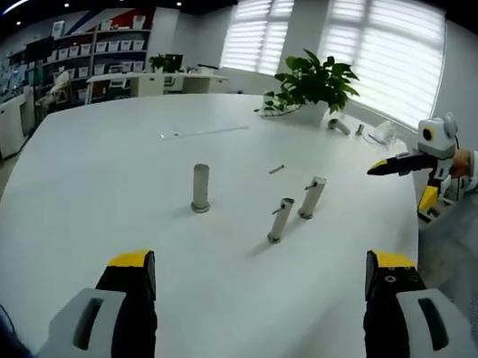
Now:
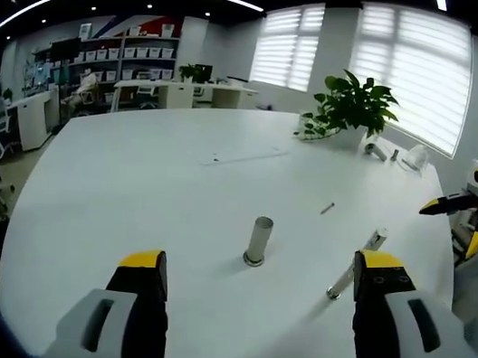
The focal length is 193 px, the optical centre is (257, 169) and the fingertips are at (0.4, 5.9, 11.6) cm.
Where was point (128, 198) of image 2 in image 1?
[101, 169]
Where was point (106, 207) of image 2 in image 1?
[82, 178]
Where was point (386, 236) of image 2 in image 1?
[324, 183]
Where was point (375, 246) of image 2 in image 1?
[314, 194]
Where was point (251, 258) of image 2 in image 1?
[197, 205]
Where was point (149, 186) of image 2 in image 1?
[119, 159]
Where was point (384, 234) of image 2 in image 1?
[322, 182]
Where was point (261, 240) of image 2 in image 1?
[201, 187]
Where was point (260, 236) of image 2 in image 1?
[201, 181]
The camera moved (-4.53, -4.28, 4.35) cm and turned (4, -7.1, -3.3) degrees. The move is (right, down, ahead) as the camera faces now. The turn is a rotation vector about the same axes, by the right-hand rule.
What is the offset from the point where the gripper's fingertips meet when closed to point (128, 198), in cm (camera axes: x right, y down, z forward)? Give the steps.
Match in image 1: (101, 169)
Lens distortion: too large to triangulate
Estimated depth ≈ 25.8 cm
Right of the camera ≈ -21.0 cm
Down from the camera ≈ 4.6 cm
Offset = (right, down, depth) - fingertips = (-21.0, 4.6, 25.8) - (0.4, 5.9, 11.6) = (-21.4, -1.3, 14.2) cm
Would the fingertips close on that exact spot? no
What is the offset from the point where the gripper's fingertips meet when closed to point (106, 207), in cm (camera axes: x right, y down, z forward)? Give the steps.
Match in image 1: (82, 178)
Lens distortion: too large to triangulate
Estimated depth ≈ 22.5 cm
Right of the camera ≈ -23.4 cm
Down from the camera ≈ 5.8 cm
Offset = (right, down, depth) - fingertips = (-23.4, 5.8, 22.5) - (0.4, 5.9, 11.6) = (-23.8, -0.1, 10.9) cm
Would the fingertips close on that exact spot? no
